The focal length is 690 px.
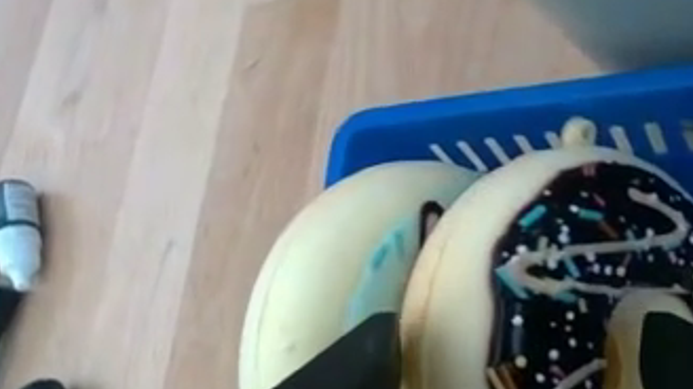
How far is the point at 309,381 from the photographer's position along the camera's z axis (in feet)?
0.265

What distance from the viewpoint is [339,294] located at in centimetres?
11.7

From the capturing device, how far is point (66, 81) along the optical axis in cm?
34.6

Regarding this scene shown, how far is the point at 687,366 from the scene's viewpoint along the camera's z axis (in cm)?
8.2

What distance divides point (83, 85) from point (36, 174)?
0.045m

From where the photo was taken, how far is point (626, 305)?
0.102m

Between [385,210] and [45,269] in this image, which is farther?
[45,269]

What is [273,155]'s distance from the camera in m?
0.252

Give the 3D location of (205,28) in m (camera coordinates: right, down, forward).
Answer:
(-0.056, -0.068, 0.297)

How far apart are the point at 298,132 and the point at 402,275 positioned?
0.449ft

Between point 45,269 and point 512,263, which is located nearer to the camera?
point 512,263

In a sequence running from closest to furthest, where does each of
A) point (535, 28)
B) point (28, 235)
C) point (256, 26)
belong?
point (535, 28) < point (256, 26) < point (28, 235)

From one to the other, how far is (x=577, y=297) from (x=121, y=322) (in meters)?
0.212

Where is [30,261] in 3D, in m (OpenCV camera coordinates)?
(-0.128, 0.028, 0.305)

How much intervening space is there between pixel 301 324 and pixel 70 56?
27.8 centimetres

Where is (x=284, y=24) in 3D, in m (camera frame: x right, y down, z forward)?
(-0.022, -0.065, 0.270)

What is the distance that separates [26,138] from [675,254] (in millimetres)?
319

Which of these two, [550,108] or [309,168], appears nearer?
[550,108]

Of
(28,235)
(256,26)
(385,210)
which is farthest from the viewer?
(28,235)

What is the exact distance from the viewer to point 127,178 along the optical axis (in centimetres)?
29.7

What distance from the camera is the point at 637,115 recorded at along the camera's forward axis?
0.124 m

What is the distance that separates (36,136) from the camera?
13.60 inches

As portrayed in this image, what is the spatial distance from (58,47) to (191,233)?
0.152 meters
